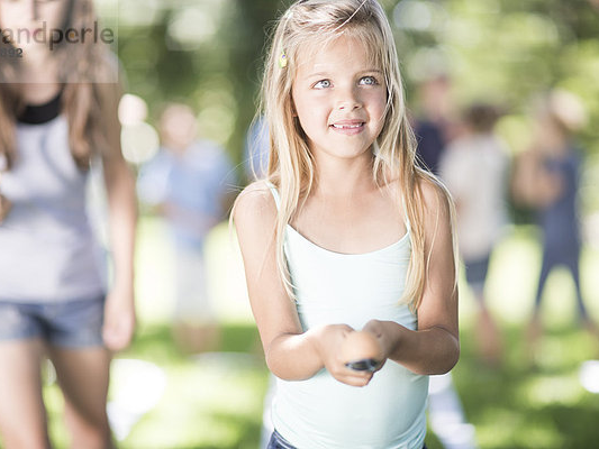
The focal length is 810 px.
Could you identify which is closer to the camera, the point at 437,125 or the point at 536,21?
the point at 437,125

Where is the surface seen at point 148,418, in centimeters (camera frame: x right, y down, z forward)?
(-84, 108, 449)

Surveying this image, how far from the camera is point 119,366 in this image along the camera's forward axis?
18.8 ft

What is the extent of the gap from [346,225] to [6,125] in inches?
45.1

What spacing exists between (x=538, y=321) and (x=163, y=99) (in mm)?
10727

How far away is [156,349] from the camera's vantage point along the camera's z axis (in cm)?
617

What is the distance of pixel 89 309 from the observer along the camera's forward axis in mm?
2468

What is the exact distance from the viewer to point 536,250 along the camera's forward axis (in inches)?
503

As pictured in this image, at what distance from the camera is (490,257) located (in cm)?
561

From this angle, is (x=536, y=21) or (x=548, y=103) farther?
(x=536, y=21)

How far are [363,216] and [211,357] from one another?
440 cm

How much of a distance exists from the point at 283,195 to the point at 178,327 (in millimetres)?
4606

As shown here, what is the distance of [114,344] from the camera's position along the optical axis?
8.24ft

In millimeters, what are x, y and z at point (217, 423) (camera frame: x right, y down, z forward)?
(-443, 1077, 4356)

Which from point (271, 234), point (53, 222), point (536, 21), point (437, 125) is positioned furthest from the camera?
point (536, 21)

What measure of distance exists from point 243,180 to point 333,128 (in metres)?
13.9

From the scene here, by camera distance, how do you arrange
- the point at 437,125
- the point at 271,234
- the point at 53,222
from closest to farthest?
the point at 271,234 < the point at 53,222 < the point at 437,125

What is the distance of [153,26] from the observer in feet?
48.6

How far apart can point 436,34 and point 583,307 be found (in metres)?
9.68

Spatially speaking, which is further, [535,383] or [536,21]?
[536,21]

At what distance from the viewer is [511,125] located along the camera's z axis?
17.3m

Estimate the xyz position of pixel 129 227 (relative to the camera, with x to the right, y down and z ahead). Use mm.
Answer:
(-553, 9, 2622)

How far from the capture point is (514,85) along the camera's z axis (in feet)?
56.2
